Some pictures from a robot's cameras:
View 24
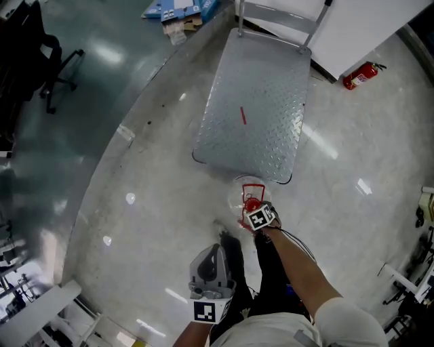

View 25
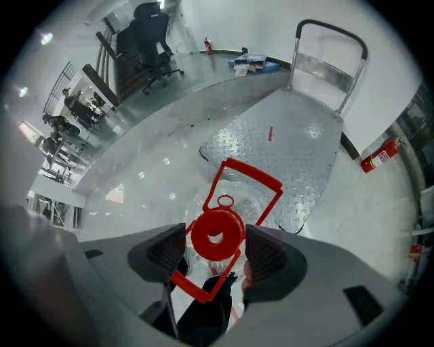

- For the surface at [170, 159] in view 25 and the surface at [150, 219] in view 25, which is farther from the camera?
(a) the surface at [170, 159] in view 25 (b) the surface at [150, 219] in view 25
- (a)
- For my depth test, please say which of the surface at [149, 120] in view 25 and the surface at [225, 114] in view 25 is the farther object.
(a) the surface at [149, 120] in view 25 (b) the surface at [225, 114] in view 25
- (b)
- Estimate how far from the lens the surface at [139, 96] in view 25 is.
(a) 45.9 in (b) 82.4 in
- (a)
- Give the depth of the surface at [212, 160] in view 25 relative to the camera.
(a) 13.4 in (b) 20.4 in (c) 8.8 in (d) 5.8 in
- (b)
